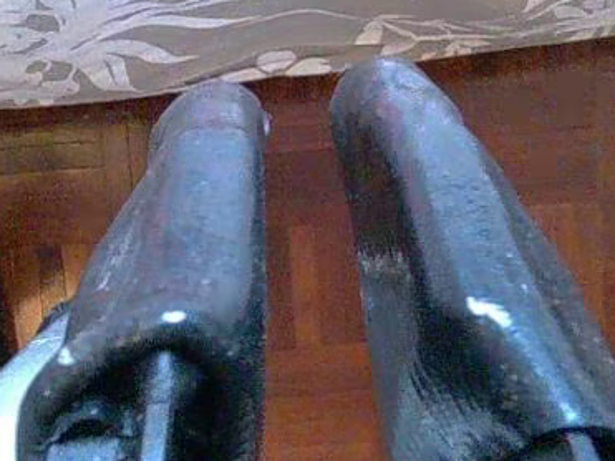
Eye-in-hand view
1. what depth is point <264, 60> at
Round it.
48 centimeters
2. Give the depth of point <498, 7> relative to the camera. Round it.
42 centimeters
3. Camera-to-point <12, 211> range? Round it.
68 centimeters
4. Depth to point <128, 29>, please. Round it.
38 centimeters
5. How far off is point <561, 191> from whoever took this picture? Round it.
73 centimeters
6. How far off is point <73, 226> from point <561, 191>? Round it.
53 centimeters
